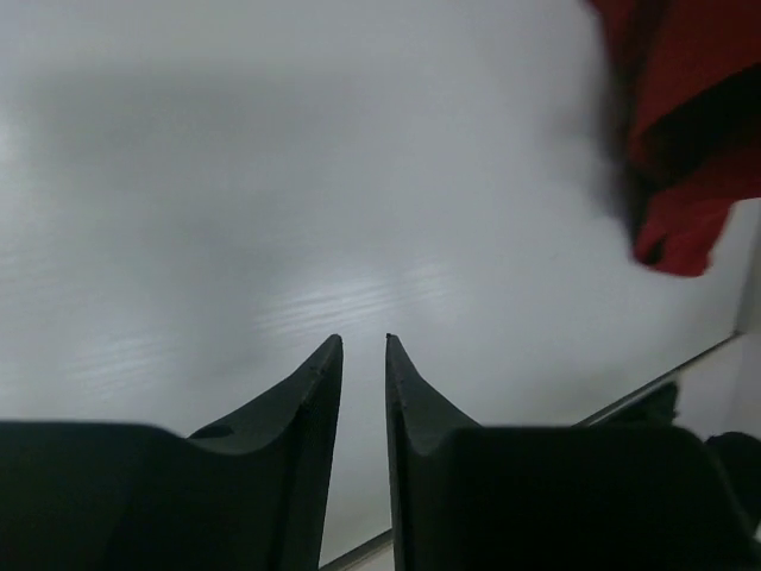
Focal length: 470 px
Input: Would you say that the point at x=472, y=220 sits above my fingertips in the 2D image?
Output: yes
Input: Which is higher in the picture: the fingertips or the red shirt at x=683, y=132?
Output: the red shirt at x=683, y=132
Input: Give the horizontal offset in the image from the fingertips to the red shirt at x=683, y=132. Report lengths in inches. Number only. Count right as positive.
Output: 9.6
